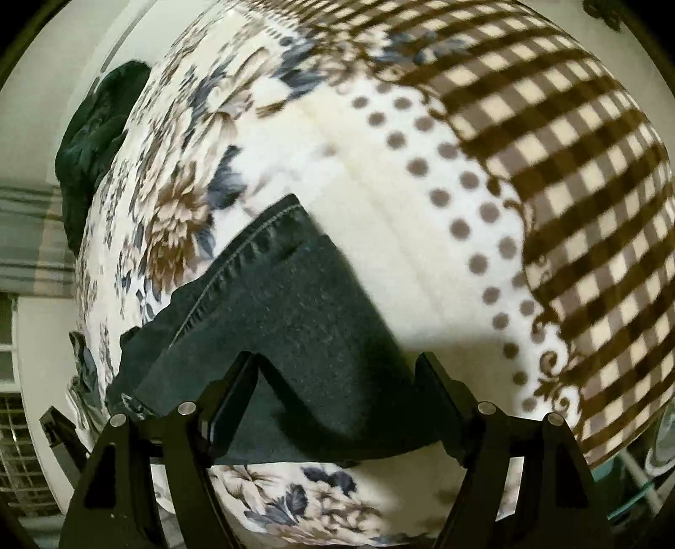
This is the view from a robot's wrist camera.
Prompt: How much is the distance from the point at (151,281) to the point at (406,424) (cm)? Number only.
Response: 31.1

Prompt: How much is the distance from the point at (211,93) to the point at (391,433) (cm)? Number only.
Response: 39.3

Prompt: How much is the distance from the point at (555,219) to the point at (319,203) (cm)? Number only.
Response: 13.6

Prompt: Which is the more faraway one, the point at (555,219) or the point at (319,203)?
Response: point at (319,203)

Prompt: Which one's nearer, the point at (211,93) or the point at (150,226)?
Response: point at (211,93)

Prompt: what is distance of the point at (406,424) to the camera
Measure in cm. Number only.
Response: 12.8

